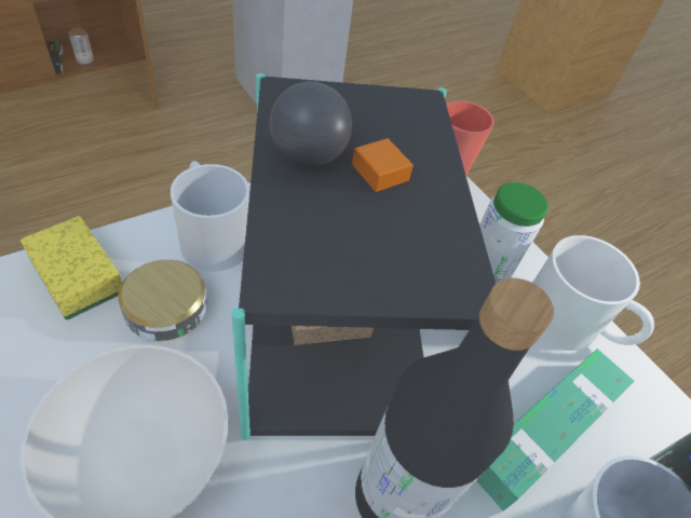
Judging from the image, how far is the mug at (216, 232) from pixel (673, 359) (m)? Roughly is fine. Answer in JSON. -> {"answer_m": 1.57}
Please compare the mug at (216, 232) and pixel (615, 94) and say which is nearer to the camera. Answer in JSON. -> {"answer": "mug at (216, 232)"}
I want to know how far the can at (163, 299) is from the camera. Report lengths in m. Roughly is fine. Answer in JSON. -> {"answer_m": 0.54}
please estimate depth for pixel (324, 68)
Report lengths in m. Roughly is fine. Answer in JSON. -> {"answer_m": 1.94}
